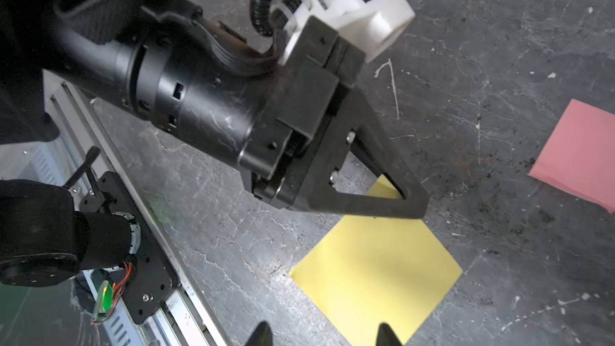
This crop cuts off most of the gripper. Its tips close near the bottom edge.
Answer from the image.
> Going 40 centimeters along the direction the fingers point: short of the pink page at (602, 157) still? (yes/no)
No.
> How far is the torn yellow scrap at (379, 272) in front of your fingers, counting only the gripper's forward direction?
5.3 centimeters.
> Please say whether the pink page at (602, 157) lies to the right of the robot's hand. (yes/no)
Yes.
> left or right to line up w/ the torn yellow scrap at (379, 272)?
Right.
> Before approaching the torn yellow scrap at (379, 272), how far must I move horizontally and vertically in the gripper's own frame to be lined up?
Right 2.9 centimeters / down 2.4 centimeters.
